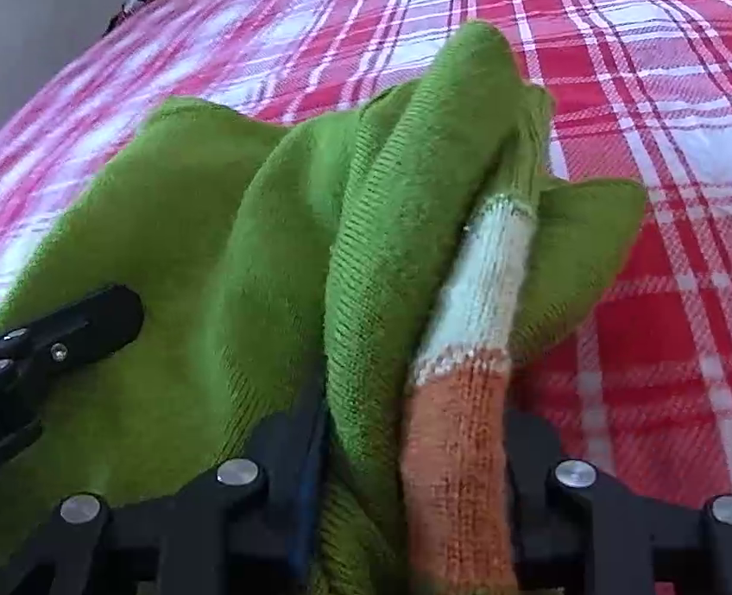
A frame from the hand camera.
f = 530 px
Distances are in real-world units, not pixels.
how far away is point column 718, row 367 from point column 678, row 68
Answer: About 200 millimetres
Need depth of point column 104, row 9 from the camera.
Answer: About 1582 millimetres
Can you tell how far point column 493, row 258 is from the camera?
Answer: About 99 millimetres
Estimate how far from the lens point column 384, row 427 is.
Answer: About 93 millimetres
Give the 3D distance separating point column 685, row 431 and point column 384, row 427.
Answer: About 97 millimetres
